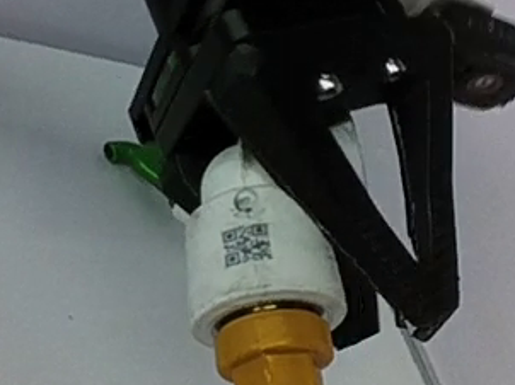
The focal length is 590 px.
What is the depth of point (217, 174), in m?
0.14
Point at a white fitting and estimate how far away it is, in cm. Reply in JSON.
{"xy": [254, 247], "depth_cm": 12.6}
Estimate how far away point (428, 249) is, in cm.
13.5
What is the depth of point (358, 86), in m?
0.14
